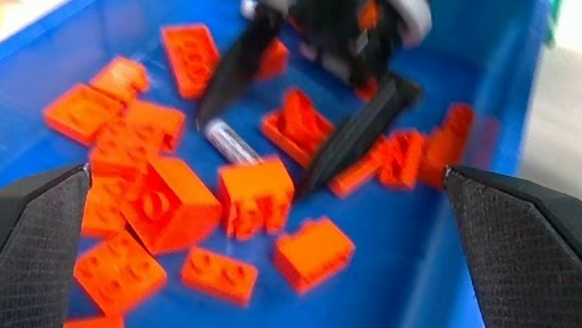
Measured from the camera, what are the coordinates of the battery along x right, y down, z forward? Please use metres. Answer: (0.003, -0.001, 0.273)
